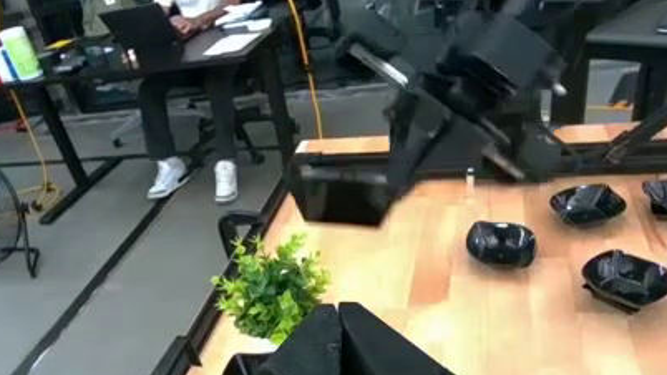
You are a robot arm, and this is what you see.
Find the true width of the rounded glossy black plate at (586,204).
a: 156 mm
b: 53 mm
c: 76 mm
d: 109 mm
b
I'm curious how long the rounded glossy black plate at (586,204) is.
a: 78 mm
b: 118 mm
a
distance camera the rounded glossy black plate at (586,204)
a: 703 mm
b: 421 mm
a
